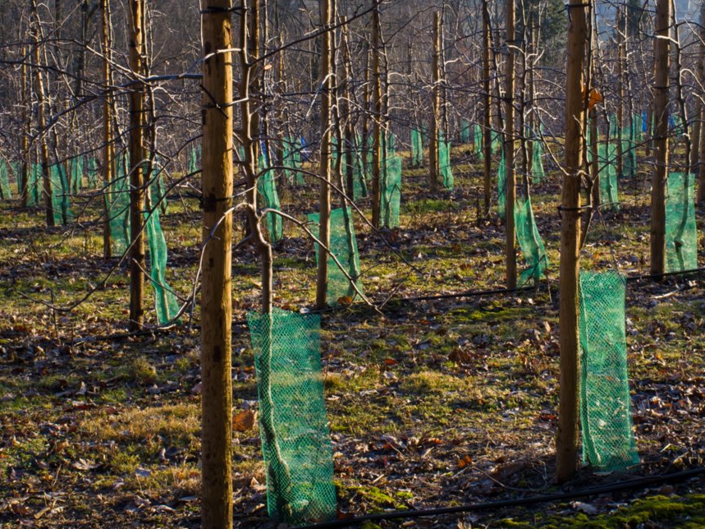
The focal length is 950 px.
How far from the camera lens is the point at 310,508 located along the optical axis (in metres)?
5.90

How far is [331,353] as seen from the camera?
10004 mm

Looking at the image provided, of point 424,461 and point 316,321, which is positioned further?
point 424,461

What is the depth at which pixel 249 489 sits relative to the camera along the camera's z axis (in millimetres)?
6682

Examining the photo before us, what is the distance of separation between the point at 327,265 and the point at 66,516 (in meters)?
5.83

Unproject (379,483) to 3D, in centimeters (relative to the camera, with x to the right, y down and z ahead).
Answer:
(20, 148, 666)

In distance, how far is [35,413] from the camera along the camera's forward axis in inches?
338

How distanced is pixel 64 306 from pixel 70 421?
175 inches

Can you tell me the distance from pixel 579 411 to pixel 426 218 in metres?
11.9

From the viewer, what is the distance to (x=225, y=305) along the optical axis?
17.0 ft

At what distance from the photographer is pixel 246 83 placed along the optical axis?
5.57 meters

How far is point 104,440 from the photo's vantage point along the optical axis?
7.84m

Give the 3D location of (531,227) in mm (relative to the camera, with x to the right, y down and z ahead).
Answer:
(2279, -487, 11924)

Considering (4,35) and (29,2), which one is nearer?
(29,2)

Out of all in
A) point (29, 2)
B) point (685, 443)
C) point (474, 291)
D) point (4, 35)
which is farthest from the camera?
point (4, 35)

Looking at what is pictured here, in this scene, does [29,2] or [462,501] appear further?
[29,2]

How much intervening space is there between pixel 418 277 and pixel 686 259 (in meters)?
3.63

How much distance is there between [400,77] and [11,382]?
322 inches

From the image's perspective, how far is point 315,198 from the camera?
2162 cm

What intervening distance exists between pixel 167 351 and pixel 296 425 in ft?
16.0

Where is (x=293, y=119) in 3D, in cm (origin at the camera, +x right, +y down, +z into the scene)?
(-95, -237, 1525)

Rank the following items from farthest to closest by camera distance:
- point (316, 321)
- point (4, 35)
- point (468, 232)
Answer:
point (4, 35) → point (468, 232) → point (316, 321)

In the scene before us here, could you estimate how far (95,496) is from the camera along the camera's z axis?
269 inches
